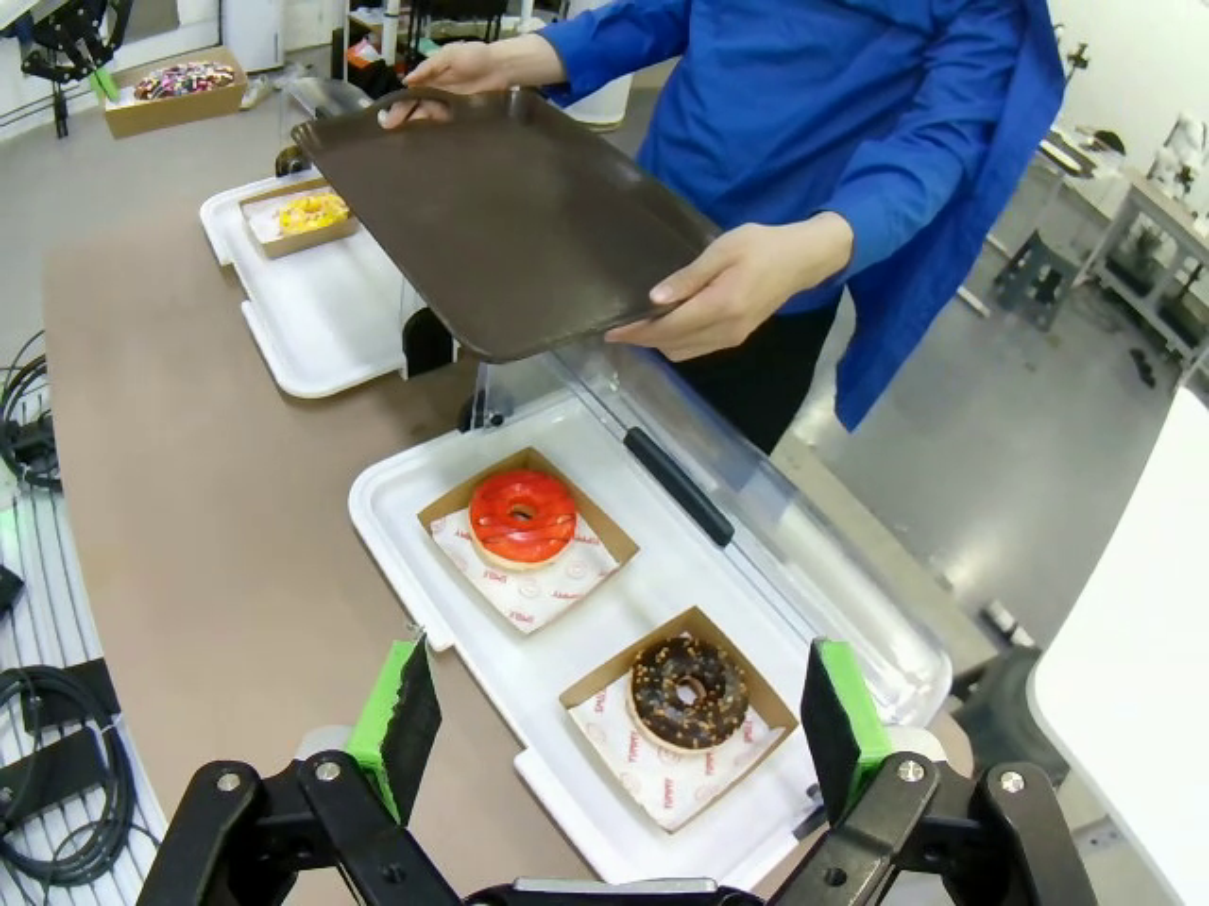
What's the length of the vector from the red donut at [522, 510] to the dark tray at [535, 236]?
roughly 228 mm
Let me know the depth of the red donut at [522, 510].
571 mm from the camera.
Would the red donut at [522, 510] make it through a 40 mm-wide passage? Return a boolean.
False
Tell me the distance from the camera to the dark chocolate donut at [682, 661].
510 mm.
